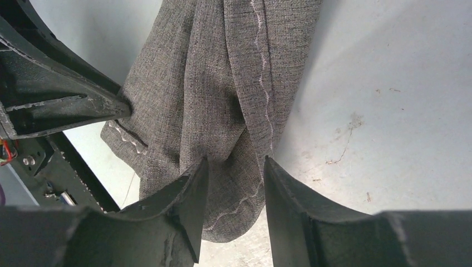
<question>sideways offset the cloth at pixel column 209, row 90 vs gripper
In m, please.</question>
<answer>0.018 meters to the left.</answer>
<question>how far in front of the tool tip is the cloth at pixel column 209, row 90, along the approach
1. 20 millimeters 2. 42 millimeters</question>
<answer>2</answer>
